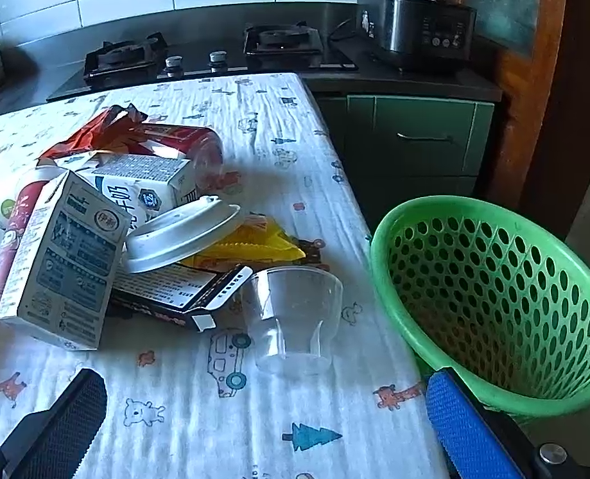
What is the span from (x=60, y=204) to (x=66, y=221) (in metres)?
0.012

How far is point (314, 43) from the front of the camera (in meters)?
0.953

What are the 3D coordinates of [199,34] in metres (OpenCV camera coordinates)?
(-0.299, -0.677, 1.147)

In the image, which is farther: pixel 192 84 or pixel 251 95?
pixel 192 84

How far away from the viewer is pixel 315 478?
0.607 feet

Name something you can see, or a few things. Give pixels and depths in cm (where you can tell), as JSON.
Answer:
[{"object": "black box", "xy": [181, 292], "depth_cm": 24.1}, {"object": "rice cooker", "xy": [412, 9], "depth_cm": 75.5}, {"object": "green basket", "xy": [495, 300], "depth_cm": 45.9}, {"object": "clear plastic cup", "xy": [296, 313]}, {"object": "stove counter", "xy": [200, 54], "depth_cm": 98.9}]

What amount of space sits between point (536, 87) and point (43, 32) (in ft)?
4.910

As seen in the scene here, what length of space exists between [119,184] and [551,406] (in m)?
0.377

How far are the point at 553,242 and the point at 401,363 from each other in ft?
0.919

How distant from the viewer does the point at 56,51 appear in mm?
1078

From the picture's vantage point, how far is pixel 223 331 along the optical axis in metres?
0.264

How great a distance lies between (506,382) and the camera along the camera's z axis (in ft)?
1.433

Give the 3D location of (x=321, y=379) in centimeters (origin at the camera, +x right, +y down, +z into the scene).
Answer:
(1.7, 8.7, 23.6)

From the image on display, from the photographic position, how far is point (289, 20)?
3.799ft

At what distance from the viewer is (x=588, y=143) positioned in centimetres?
80.9

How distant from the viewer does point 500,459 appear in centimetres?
6.8

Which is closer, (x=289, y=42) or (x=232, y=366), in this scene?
(x=232, y=366)
